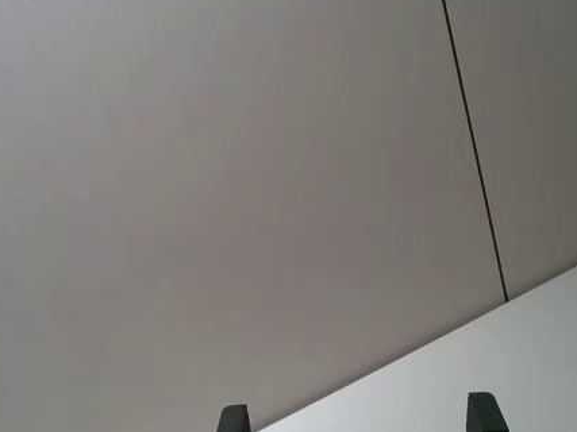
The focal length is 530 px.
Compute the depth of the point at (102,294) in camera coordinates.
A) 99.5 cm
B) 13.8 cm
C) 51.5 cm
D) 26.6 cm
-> C) 51.5 cm
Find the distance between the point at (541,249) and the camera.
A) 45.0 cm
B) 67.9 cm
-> B) 67.9 cm
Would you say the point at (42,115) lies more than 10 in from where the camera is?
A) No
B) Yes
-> B) Yes
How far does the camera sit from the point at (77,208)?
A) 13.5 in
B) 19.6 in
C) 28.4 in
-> B) 19.6 in
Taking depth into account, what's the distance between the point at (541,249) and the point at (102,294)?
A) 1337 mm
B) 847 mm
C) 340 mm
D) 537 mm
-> D) 537 mm
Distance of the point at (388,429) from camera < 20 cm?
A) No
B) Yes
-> A) No
